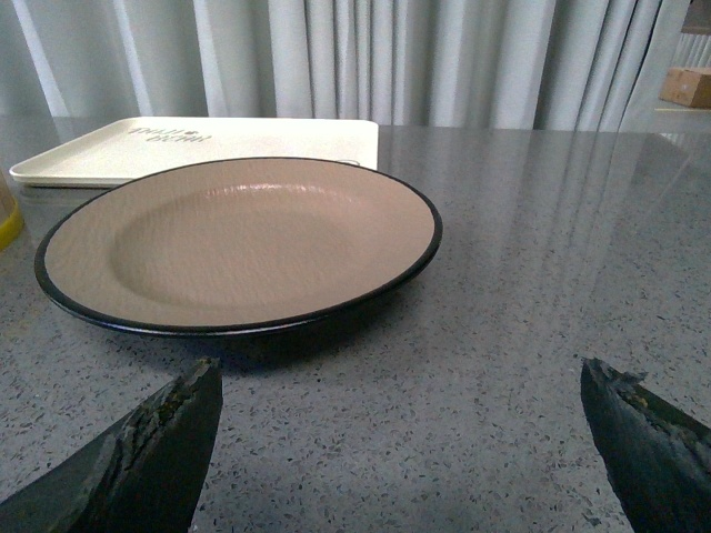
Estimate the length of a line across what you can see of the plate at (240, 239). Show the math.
Actual size ≈ 21.2 cm
Edge pixels: (37, 254), (440, 238)
Size in pixels = √((440 − 37)² + (254 − 238)²) = 403 px
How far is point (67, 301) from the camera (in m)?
0.191
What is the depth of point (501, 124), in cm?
69.1
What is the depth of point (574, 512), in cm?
15.8
